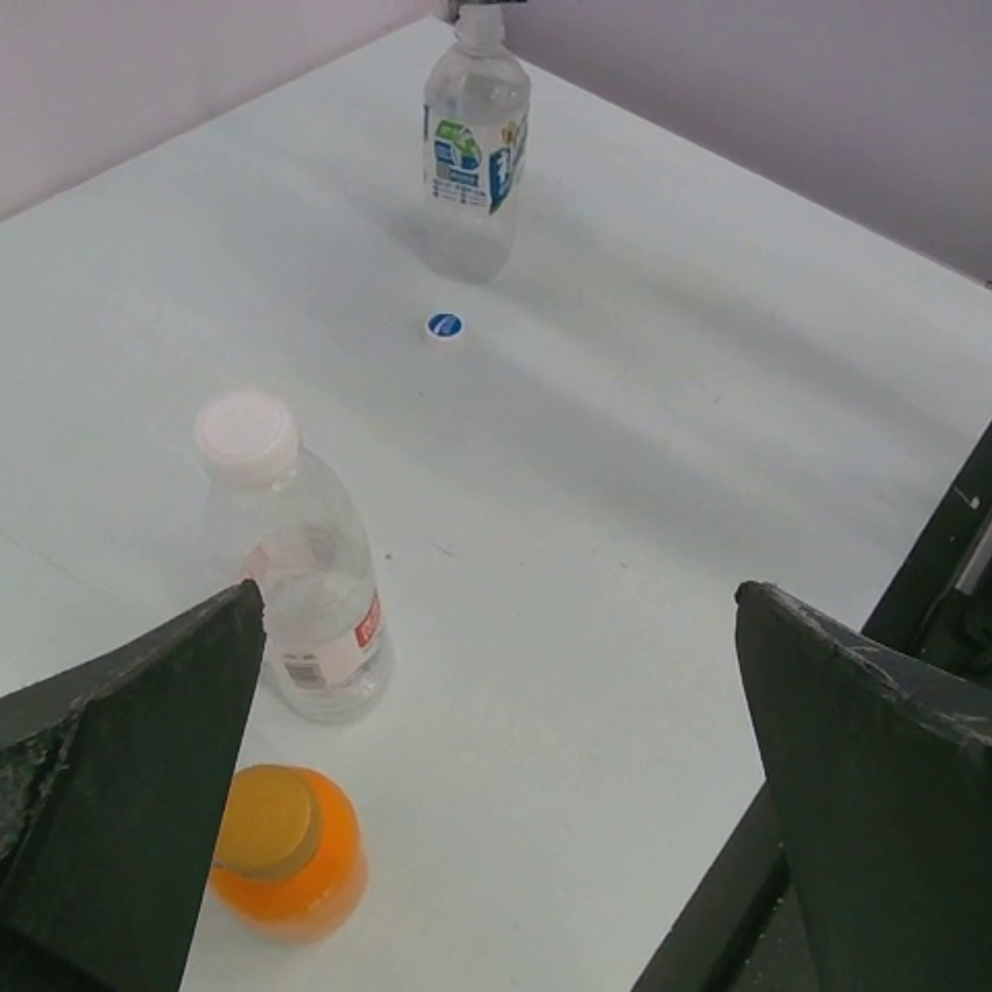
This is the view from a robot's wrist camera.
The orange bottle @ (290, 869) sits 20.7 centimetres from the gripper's fingertips.
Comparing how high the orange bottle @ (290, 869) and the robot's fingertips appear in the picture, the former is lower.
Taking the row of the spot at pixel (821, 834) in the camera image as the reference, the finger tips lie above it.
